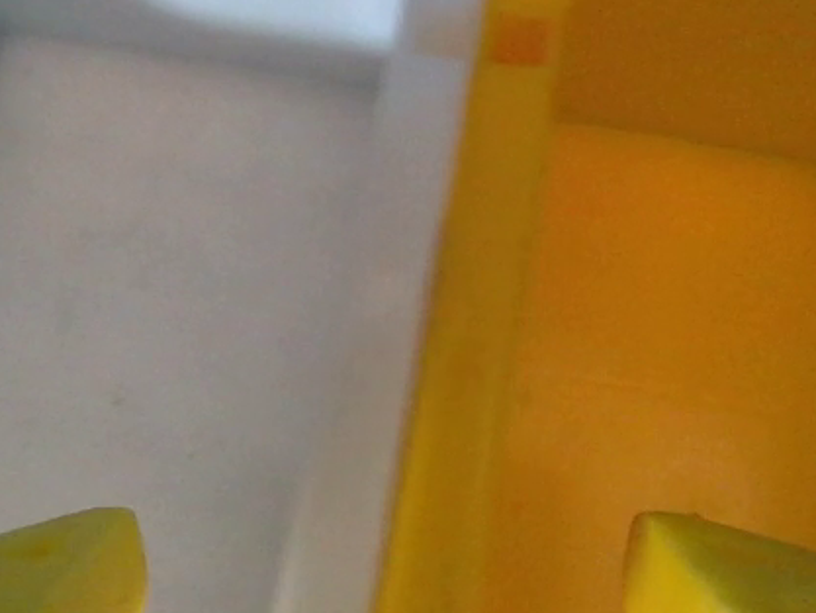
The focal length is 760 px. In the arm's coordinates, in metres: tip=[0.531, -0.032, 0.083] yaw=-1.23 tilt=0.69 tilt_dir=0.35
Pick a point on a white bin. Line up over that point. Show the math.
White bin: at (137, 251)
Where the gripper would land: (382, 549)
Offset right in the picture ≈ -0.056 m
Offset up in the picture ≈ 0.055 m
Picture right, in the arm's axes = (cos(yaw), sin(yaw)) = (cos(-1.23), sin(-1.23)) = (0.334, -0.942)
Picture up, in the arm's axes = (-sin(yaw), cos(yaw)) = (0.942, 0.334)
Move = offset right · picture right + offset up · picture up = -0.056 · (0.334, -0.942) + 0.055 · (0.942, 0.334) = (0.033, 0.071) m
Target = tip + move = (0.531, -0.032) + (0.033, 0.071) = (0.564, 0.039) m
Length of the move = √(0.033² + 0.071²) = 0.078 m
Lined up to begin with (within 0.02 m)? 0.078 ≥ 0.02, so no
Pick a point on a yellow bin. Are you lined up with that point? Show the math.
Yellow bin: at (725, 310)
Where the gripper would land: (382, 549)
Offset right in the picture ≈ 0.073 m
Offset up in the picture ≈ 0.041 m
Picture right, in the arm's axes = (cos(yaw), sin(yaw)) = (cos(-1.23), sin(-1.23)) = (0.334, -0.942)
Picture up, in the arm's axes = (-sin(yaw), cos(yaw)) = (0.942, 0.334)
Move = offset right · picture right + offset up · picture up = 0.073 · (0.334, -0.942) + 0.041 · (0.942, 0.334) = (0.063, -0.055) m
Target = tip + move = (0.531, -0.032) + (0.063, -0.055) = (0.594, -0.087) m
Length of the move = √(0.063² + (-0.055)²) = 0.084 m
Lined up (within 0.02 m)? 0.084 ≥ 0.02, so no
